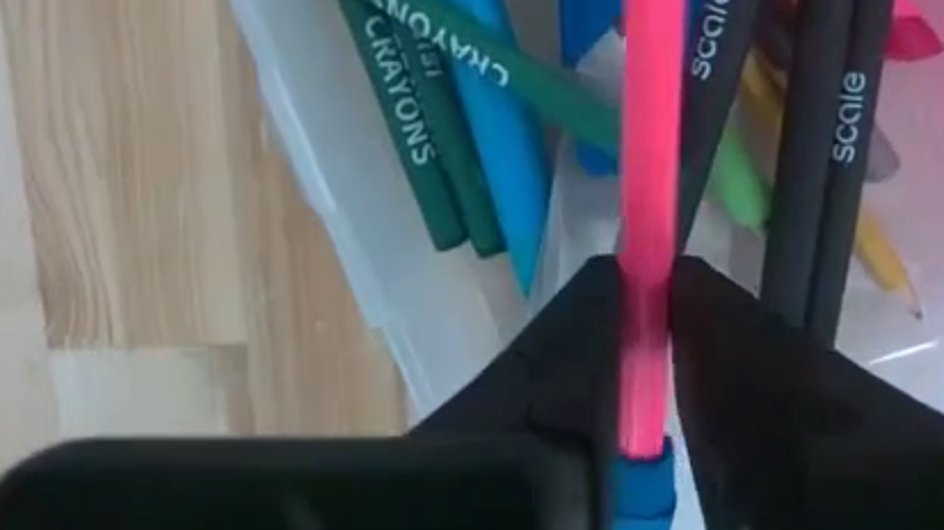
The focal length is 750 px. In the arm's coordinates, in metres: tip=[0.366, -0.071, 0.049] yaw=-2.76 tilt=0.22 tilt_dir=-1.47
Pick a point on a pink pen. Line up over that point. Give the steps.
Pink pen: pixel (645, 231)
Going straight down, the gripper lands at: (613, 220)
Offset right in the picture ≈ -0.002 m
Offset up in the picture ≈ 0.011 m
Picture right, in the arm's axes = (cos(yaw), sin(yaw)) = (cos(-2.76), sin(-2.76)) = (-0.928, -0.372)
Picture up, in the arm's axes = (-sin(yaw), cos(yaw)) = (0.372, -0.928)
Move = offset right × picture right + offset up × picture up = -0.002 × (-0.928, -0.372) + 0.011 × (0.372, -0.928) = (0.006, -0.009) m
Goal = tip + move = (0.366, -0.071) + (0.006, -0.009) = (0.372, -0.080) m
Length of the move = √(0.006² + (-0.009)²) = 0.011 m
Already lined up (within 0.02 m)? 0.011 < 0.02, so yes
